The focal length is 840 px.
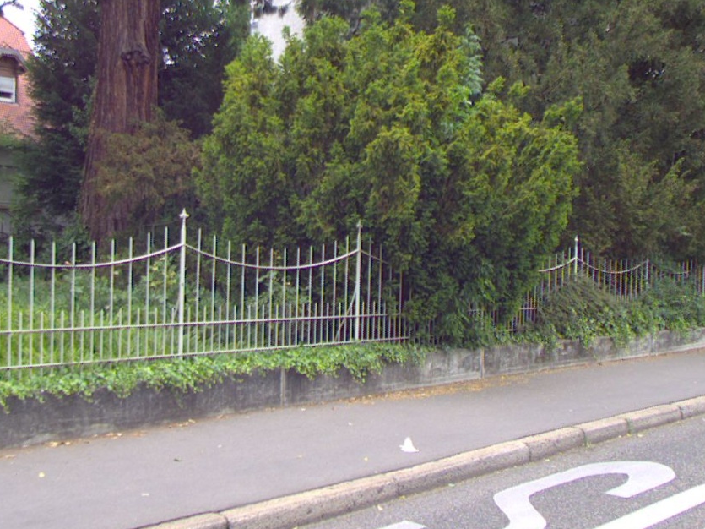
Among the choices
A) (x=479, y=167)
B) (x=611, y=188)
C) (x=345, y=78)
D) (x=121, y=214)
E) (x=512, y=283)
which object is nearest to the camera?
(x=479, y=167)

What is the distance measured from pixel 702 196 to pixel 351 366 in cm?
821

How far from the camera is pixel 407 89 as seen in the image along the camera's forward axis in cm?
844

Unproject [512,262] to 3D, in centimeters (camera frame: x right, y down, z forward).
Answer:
(192, -3, 1058)

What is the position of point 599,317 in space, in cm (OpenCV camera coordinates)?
(338, 70, 1226)

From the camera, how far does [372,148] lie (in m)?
8.34

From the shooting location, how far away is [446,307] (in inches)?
378

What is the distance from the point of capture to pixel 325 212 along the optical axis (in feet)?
30.1

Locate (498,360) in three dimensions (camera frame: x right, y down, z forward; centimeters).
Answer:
(168, 109, 1020)

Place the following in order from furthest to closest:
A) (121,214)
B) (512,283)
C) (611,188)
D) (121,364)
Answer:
(121,214) > (611,188) > (512,283) > (121,364)

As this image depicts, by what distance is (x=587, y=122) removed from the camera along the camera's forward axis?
11635 millimetres

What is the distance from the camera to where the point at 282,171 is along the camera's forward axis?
904 centimetres

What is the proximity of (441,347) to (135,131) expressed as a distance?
26.5 feet

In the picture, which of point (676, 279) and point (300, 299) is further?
point (676, 279)

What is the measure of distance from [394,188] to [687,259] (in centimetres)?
810

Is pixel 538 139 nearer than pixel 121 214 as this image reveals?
Yes

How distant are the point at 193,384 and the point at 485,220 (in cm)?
394

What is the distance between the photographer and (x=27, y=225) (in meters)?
27.7

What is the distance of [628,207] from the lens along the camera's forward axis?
1246 cm

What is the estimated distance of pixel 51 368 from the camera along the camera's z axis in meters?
6.09

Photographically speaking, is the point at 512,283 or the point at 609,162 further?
the point at 609,162

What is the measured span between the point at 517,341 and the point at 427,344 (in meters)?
1.76

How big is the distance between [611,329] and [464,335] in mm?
3474
